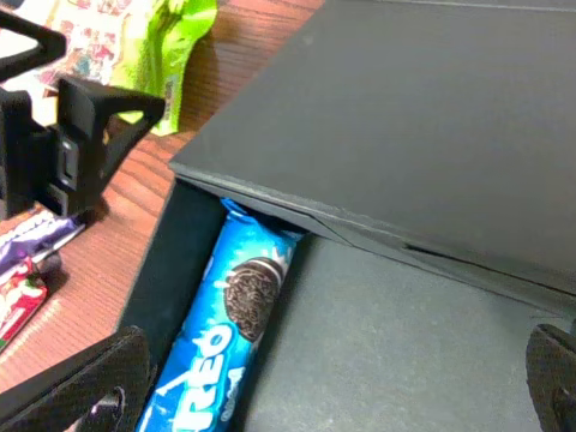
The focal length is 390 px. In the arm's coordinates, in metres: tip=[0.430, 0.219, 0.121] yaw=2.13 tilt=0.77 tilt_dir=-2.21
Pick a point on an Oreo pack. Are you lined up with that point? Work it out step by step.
Oreo pack: pixel (192, 402)
Going straight down, the gripper lands at: (410, 339)
Gap right in the picture ≈ -0.106 m
Gap up in the picture ≈ -0.032 m
Picture right, in the arm's axes = (cos(yaw), sin(yaw)) = (cos(2.13), sin(2.13)) = (-0.531, 0.848)
Picture up, in the arm's axes = (-sin(yaw), cos(yaw)) = (-0.848, -0.531)
Move = gap right × picture right + gap up × picture up = -0.106 × (-0.531, 0.848) + (-0.032) × (-0.848, -0.531) = (0.083, -0.073) m
New position = tip + move = (0.430, 0.219) + (0.083, -0.073) = (0.513, 0.146) m
Distance to move = √(0.083² + (-0.073)²) = 0.111 m
Lined up (within 0.02 m)? 0.111 ≥ 0.02, so no
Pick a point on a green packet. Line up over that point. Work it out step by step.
Green packet: pixel (133, 36)
Going straight down, the gripper lands at: (410, 339)
Gap right in the picture ≈ -0.196 m
Gap up in the picture ≈ 0.222 m
Picture right, in the arm's axes = (cos(yaw), sin(yaw)) = (cos(2.13), sin(2.13)) = (-0.531, 0.848)
Picture up, in the arm's axes = (-sin(yaw), cos(yaw)) = (-0.848, -0.531)
Move = gap right × picture right + gap up × picture up = -0.196 × (-0.531, 0.848) + 0.222 × (-0.848, -0.531) = (-0.084, -0.284) m
New position = tip + move = (0.430, 0.219) + (-0.084, -0.284) = (0.346, -0.065) m
Distance to move = √((-0.084)² + (-0.284)²) = 0.296 m
Lined up before the move (within 0.02 m)? 0.296 ≥ 0.02, so no
